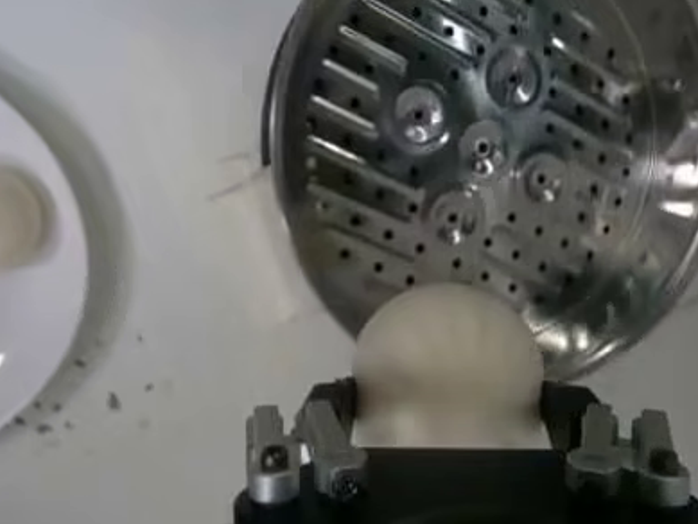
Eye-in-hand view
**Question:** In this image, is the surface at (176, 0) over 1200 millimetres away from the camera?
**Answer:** no

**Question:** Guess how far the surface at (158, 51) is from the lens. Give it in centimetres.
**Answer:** About 48.1 centimetres from the camera.

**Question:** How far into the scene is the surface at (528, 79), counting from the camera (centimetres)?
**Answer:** Somewhere near 39.4 centimetres.

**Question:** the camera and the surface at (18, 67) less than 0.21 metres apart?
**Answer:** no

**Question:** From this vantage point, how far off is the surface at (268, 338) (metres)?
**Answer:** The camera is 0.542 metres from the surface at (268, 338).

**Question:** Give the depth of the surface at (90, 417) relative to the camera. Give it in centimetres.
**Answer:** Looks like 52.0 centimetres.

